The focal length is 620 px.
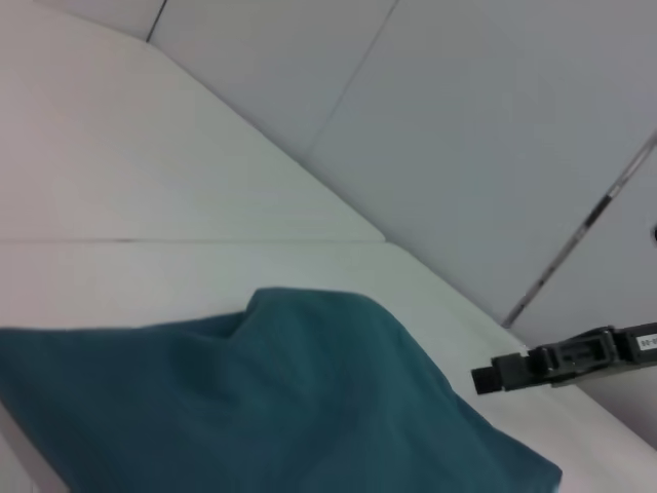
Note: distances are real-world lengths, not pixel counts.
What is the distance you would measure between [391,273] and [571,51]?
0.344 m

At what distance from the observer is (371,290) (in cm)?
65.0

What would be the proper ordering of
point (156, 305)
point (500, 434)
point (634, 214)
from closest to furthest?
point (156, 305) < point (500, 434) < point (634, 214)

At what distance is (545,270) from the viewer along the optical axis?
2.575 ft

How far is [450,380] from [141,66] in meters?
0.651

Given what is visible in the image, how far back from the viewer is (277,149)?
0.947 m

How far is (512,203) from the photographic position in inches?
31.49

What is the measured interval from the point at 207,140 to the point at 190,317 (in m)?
0.422

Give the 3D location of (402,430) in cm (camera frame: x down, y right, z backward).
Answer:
(11.5, 5.2, -40.1)

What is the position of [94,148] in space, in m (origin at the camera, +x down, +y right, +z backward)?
(-0.094, -0.208, -0.579)

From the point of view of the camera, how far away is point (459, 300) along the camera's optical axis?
0.784 m

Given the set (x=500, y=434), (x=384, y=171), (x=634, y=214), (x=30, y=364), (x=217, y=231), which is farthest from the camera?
(x=384, y=171)

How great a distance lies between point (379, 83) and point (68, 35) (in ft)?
1.407

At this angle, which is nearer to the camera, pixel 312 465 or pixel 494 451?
pixel 312 465

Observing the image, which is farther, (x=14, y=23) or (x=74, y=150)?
(x=14, y=23)

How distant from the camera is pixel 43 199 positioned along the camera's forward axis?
0.450 metres

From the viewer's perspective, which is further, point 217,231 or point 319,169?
point 319,169

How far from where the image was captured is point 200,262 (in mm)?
497

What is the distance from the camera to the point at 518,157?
2.603 feet

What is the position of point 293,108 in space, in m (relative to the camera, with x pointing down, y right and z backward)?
(-0.218, -0.043, -0.960)

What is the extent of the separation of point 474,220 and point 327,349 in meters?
0.458

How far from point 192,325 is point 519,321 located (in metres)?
0.524

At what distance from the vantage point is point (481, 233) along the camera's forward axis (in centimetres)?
82.0
